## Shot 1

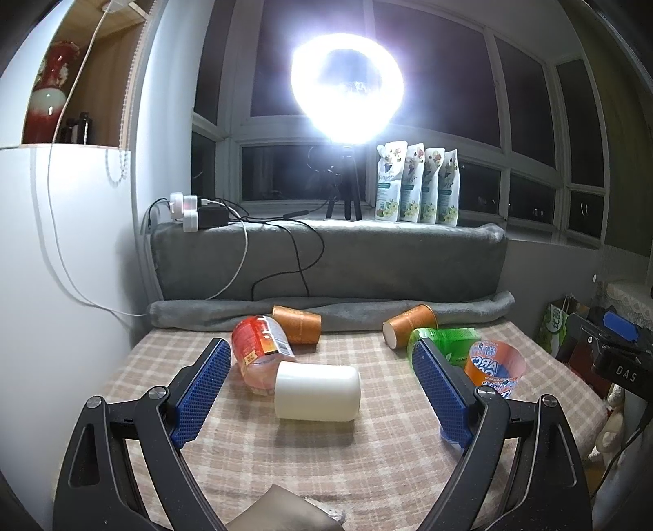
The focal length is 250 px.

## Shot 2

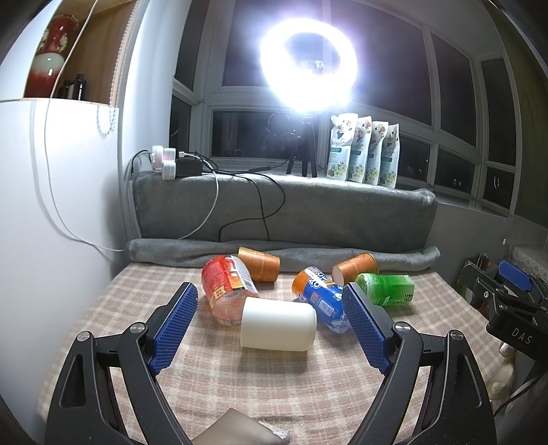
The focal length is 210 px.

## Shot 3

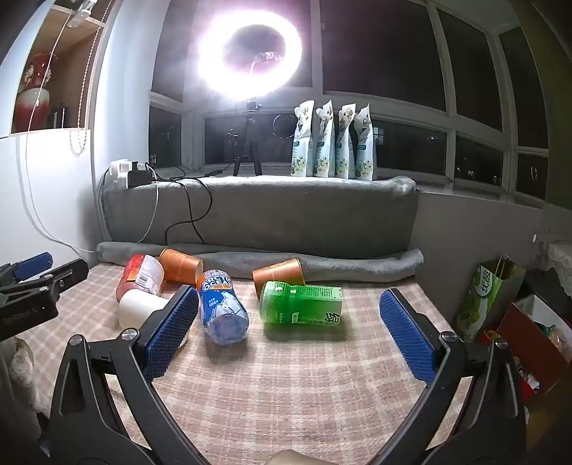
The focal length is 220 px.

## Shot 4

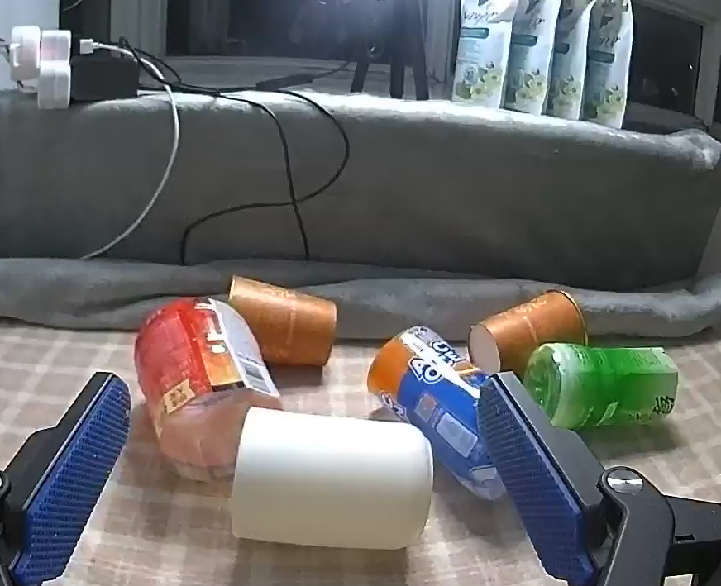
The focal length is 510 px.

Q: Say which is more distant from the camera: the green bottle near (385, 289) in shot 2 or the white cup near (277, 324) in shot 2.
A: That would be the green bottle.
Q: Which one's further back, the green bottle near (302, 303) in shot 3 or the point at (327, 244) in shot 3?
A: I think the point at (327, 244) in shot 3.
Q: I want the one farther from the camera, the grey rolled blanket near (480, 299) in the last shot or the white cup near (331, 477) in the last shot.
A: I'd go with the grey rolled blanket.
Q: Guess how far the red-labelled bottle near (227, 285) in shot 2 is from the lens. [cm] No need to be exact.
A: Somewhere near 30 centimetres.
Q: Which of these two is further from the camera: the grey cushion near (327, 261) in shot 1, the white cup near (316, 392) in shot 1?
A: The grey cushion, by depth.
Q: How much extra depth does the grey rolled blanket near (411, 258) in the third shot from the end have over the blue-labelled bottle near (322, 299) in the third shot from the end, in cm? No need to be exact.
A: Depth difference is 15 centimetres.
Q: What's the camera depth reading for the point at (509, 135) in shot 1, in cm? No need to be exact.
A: 110 centimetres from the camera.
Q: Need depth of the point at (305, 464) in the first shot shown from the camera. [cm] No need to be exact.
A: 21 centimetres from the camera.
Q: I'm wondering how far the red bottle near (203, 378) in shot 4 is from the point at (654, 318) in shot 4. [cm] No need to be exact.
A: It's about 44 centimetres.
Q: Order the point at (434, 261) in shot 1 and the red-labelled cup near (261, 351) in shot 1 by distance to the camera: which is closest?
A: The red-labelled cup near (261, 351) in shot 1 is in front.
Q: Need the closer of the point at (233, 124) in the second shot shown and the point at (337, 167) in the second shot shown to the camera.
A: The point at (337, 167) in the second shot shown is nearer.
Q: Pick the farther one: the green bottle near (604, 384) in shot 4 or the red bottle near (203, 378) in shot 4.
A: The green bottle is further away.
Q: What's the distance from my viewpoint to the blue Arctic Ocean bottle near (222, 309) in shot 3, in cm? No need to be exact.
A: I'd say 26 centimetres.
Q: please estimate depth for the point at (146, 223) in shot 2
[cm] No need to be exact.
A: Close to 49 centimetres.
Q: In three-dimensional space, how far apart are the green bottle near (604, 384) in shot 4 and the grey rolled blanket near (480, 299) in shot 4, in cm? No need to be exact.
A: Around 16 centimetres.
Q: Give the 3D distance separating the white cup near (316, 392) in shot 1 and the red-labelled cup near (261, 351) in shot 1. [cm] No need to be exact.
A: ~9 centimetres
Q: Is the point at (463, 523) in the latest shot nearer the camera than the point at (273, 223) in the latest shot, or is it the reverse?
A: The point at (463, 523) in the latest shot is closest.
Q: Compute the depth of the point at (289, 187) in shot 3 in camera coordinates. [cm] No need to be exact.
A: Its depth is about 45 centimetres.
